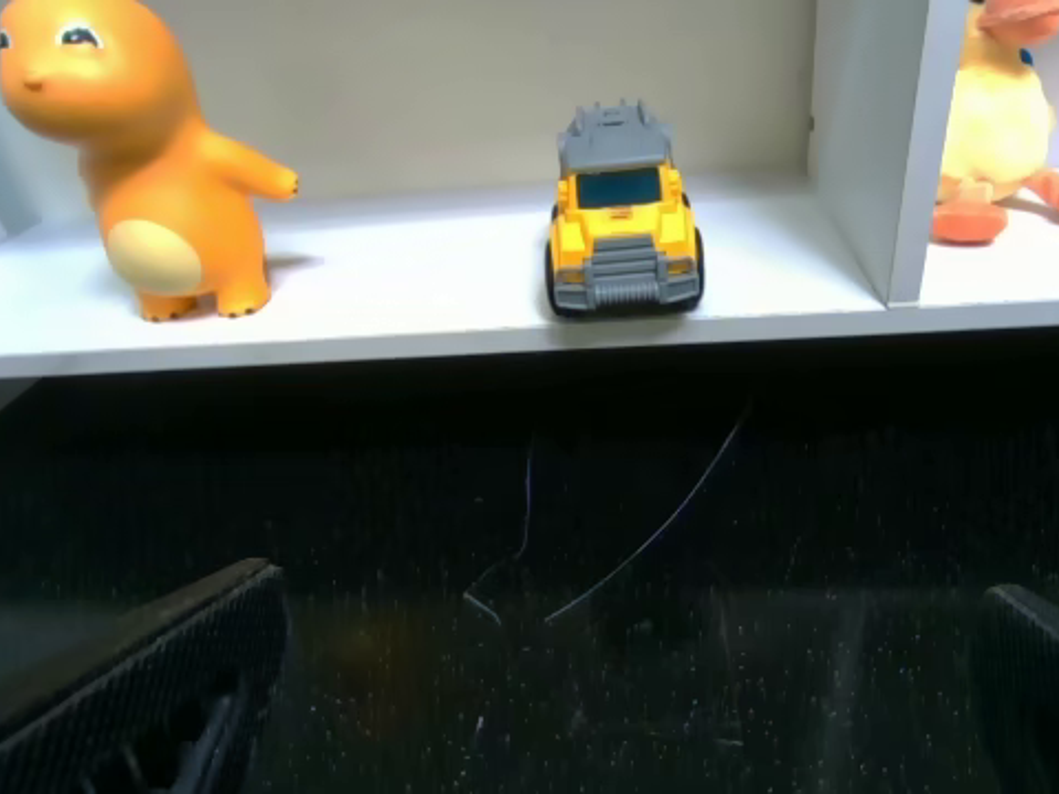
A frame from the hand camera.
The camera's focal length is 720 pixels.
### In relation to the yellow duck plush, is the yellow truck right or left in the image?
left

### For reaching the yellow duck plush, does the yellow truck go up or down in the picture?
up

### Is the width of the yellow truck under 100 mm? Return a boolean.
true

